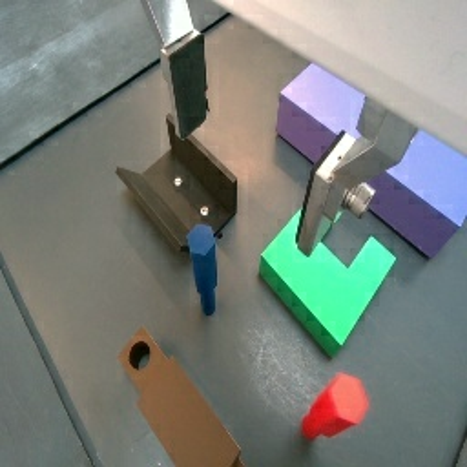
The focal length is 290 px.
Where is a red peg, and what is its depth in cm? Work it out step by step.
Position in the image: (343, 402)
Edges: (318, 396), (352, 424)
Apparent size = √((352 − 318)² + (424 − 396)²) = 44 px
Physical size ≈ 2.8 cm
Depth = focal length × physical size ÷ apparent size = 290 × 2.8 ÷ 44 = 18.5 cm
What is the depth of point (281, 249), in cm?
29.9
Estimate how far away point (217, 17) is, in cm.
54.1
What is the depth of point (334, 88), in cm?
37.4
